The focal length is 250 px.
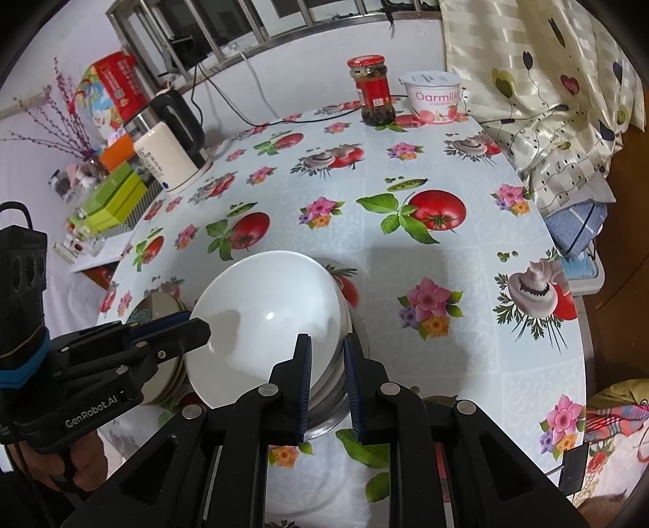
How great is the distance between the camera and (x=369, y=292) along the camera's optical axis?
0.746 feet

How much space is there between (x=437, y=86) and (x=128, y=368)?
48.9 cm

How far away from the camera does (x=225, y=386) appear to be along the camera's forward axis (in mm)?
140

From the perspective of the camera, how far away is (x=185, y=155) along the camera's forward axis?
1.506ft

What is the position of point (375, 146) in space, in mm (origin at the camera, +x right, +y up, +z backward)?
(82, 208, -356)

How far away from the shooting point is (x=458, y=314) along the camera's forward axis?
19.0 cm

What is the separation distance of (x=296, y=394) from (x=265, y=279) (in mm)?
107

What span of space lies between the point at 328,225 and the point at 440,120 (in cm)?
30.2

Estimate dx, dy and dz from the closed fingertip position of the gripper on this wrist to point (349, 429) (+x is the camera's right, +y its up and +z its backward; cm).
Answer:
(1.9, -8.3, -4.0)

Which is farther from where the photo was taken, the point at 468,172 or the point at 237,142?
the point at 237,142

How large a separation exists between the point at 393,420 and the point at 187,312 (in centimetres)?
15.6

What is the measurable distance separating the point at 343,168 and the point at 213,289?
0.875ft

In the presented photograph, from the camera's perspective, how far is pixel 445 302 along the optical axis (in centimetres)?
19.9

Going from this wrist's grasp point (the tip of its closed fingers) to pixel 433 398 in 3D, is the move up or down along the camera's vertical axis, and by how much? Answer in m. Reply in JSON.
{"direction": "down", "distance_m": 0.057}

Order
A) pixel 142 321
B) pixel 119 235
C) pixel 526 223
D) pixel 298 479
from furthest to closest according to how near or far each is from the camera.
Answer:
pixel 119 235
pixel 142 321
pixel 526 223
pixel 298 479

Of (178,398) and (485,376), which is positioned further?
(178,398)

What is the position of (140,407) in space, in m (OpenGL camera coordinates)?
(-0.245, -0.174, -0.232)

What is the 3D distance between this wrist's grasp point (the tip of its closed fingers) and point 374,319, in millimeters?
94

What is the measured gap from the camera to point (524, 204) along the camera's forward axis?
0.213m

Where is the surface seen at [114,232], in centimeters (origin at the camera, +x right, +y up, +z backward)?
(-63.6, 13.6, -55.1)

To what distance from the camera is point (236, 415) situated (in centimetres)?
6.3

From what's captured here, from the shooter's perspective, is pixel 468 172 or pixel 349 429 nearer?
pixel 349 429

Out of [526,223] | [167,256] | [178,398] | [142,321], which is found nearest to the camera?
[526,223]

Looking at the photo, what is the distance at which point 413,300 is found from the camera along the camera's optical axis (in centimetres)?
21.0

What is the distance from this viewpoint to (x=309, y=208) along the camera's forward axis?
31.4 cm

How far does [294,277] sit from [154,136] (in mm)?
512

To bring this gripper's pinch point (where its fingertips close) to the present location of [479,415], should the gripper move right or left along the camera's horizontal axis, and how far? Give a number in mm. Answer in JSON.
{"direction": "right", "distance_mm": 47}
